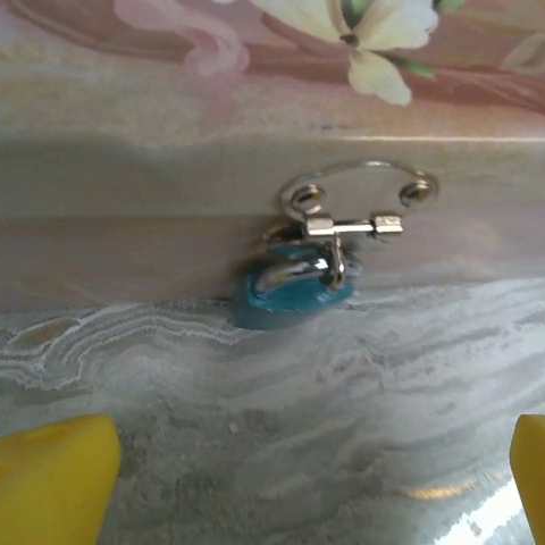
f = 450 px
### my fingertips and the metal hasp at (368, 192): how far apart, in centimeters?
5.5 centimeters

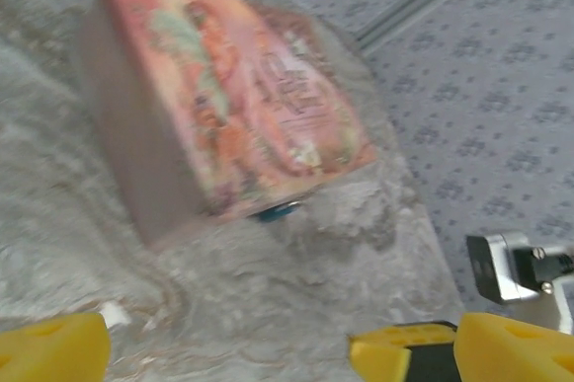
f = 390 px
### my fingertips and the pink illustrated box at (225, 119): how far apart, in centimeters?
19.3 centimeters

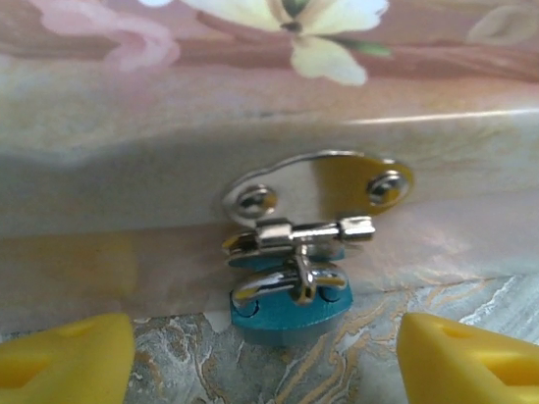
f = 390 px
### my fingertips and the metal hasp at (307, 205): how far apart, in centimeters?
5.2 centimeters

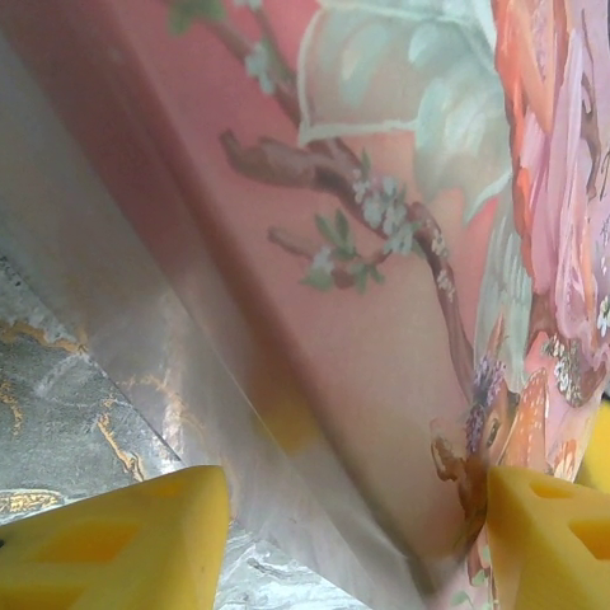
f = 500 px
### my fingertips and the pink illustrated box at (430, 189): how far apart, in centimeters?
5.7 centimeters

